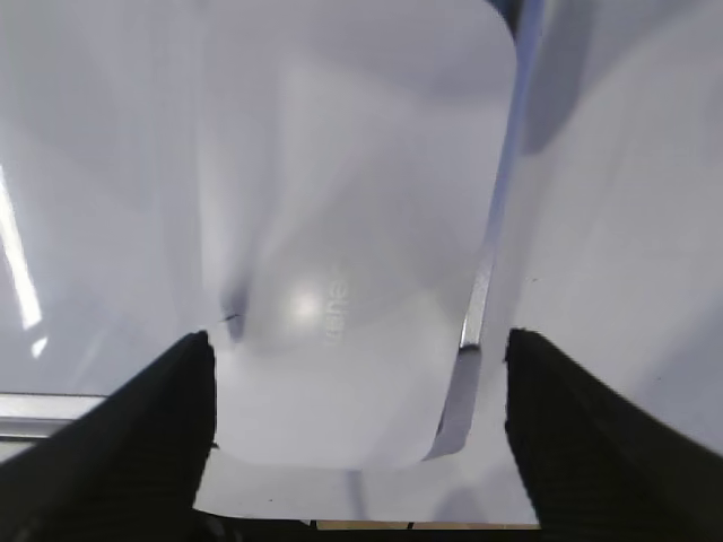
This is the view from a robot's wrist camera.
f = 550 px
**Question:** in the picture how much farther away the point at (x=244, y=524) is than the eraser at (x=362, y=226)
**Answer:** 11.4 cm farther.

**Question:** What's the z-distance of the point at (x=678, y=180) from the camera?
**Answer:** Maybe 15.9 cm.

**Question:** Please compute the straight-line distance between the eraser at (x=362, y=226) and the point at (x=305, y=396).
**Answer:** Looks like 5.2 cm.

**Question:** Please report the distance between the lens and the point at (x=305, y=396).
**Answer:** Its depth is about 14.5 cm.

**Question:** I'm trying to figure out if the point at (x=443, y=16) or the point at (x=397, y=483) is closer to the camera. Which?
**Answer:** Should be the point at (x=443, y=16).

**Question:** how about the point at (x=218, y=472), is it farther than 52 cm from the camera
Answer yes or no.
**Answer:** No

